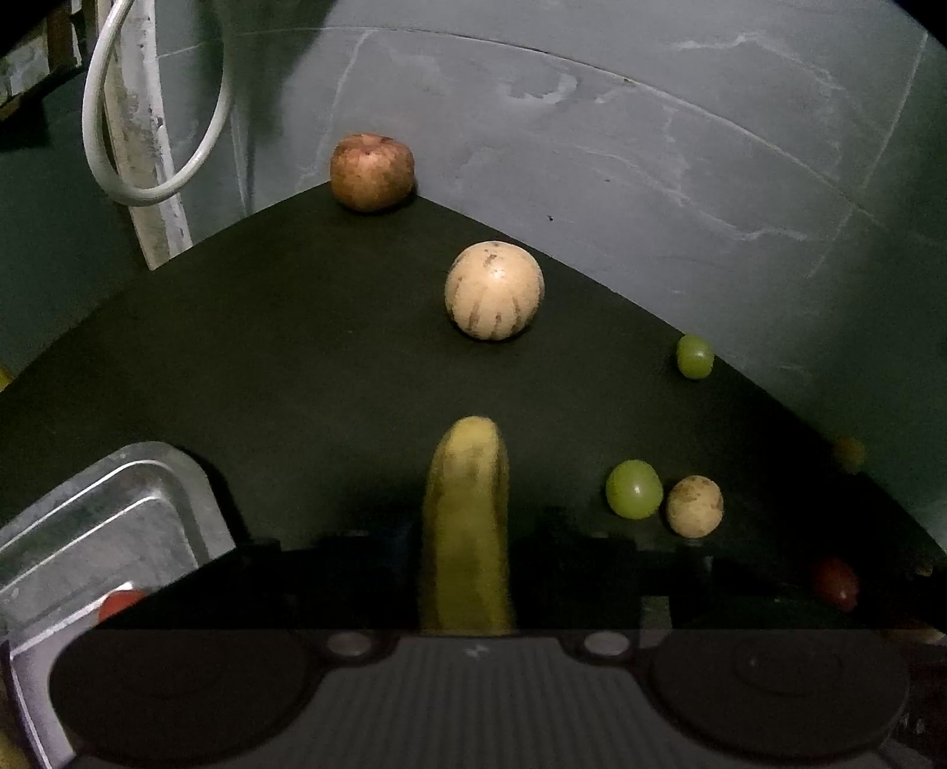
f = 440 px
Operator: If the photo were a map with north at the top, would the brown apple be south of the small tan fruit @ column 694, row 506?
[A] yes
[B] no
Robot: [B]
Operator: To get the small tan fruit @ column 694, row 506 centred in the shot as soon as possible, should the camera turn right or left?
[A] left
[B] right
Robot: [B]
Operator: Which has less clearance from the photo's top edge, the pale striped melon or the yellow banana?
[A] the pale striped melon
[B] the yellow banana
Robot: [A]
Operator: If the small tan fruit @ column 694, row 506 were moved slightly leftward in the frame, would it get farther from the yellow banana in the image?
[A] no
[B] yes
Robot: [A]
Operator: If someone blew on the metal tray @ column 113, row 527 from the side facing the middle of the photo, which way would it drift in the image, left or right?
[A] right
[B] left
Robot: [B]
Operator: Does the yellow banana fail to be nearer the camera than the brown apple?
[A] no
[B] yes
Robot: [A]
